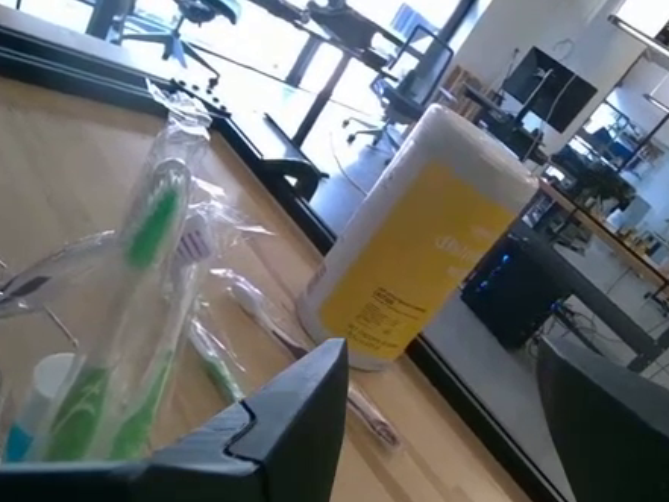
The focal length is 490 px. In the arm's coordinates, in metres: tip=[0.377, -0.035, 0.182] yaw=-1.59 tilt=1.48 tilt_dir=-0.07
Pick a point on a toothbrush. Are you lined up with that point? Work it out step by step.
Toothbrush: pixel (248, 294)
Spot straight below the gripper: below the picture
Offset right in the picture ≈ -0.055 m
Offset up in the picture ≈ 0.265 m
Picture right, in the arm's axes = (cos(yaw), sin(yaw)) = (cos(-1.59), sin(-1.59)) = (-0.019, -1.000)
Picture up, in the arm's axes = (-sin(yaw), cos(yaw)) = (1.000, -0.019)
Move = offset right * picture right + offset up * picture up = -0.055 * (-0.019, -1.000) + 0.265 * (1.000, -0.019) = (0.266, 0.050) m
Target = tip + move = (0.377, -0.035) + (0.266, 0.050) = (0.643, 0.015) m
Length of the move = sqrt(0.266^2 + 0.050^2) = 0.271 m
Lined up (within 0.02 m)? 0.271 >= 0.02, so no
